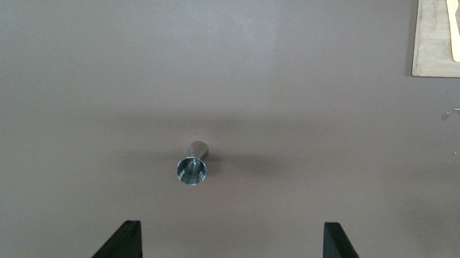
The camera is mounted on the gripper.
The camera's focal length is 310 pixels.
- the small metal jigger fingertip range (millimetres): 366
